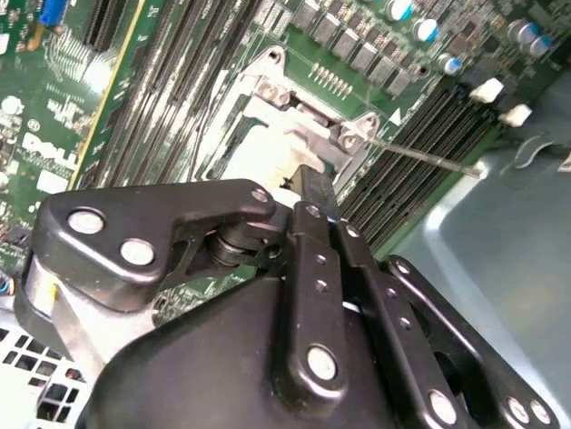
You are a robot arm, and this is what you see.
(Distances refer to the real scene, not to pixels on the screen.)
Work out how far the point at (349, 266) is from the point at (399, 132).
4.0 in
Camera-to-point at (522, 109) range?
6.3 in
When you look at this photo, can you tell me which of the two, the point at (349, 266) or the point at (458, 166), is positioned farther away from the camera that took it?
the point at (458, 166)
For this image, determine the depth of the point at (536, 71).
6.7 in
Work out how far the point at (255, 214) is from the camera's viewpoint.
4.2 in
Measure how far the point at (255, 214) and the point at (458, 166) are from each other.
5.3 in
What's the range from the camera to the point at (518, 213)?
6.4 in
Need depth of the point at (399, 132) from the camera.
7.1 in
